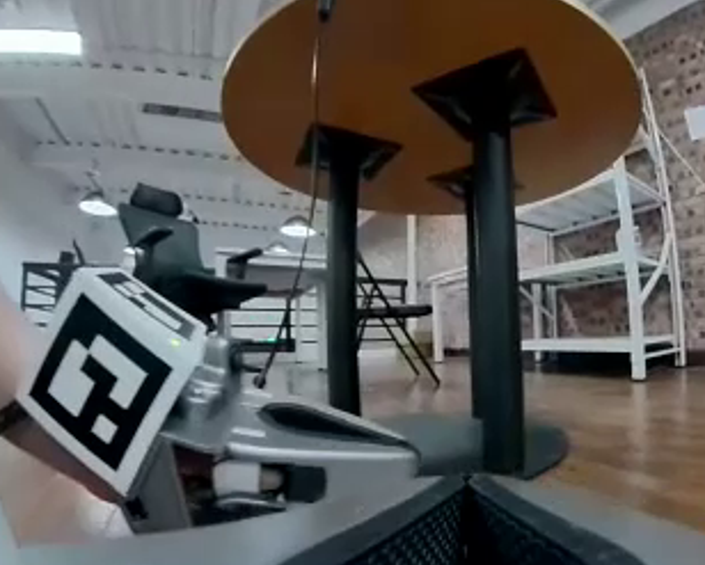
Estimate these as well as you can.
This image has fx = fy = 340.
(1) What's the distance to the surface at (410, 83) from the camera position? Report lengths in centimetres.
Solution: Its depth is about 57 cm.
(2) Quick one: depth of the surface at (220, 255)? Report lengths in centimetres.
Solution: Depth: 185 cm.
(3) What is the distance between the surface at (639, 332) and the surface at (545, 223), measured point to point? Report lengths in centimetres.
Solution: About 106 cm, straight-line.
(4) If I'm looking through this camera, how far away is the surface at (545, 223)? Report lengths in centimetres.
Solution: Somewhere near 191 cm.
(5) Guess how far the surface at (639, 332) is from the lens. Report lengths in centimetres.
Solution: Roughly 104 cm.
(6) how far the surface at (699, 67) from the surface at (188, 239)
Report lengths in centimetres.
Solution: They're about 296 cm apart.
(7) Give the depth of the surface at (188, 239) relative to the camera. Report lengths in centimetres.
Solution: Estimated at 190 cm.
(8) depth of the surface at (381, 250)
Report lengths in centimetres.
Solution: Around 506 cm.
